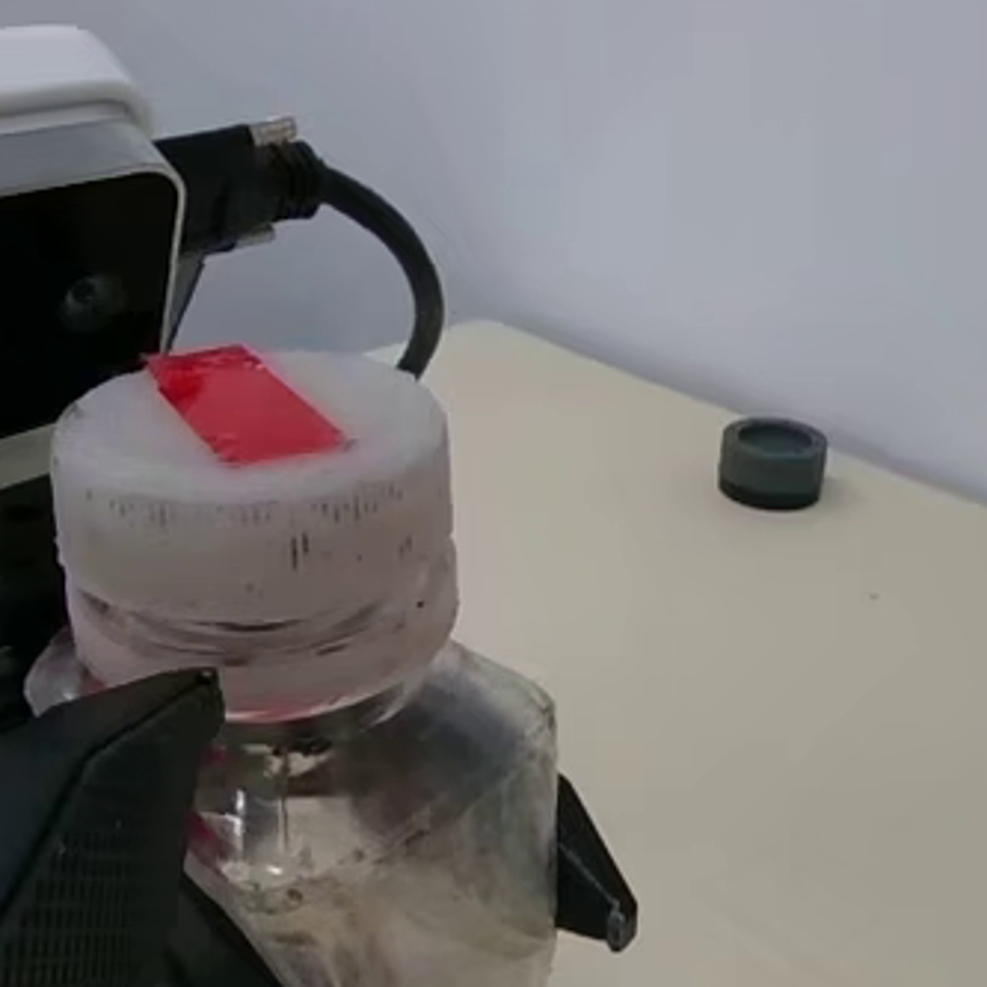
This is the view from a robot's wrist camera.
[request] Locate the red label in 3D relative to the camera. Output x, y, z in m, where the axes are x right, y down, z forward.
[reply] (-0.025, -0.019, 0.120)
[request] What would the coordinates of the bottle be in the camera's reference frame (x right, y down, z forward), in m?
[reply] (-0.022, -0.008, 0.109)
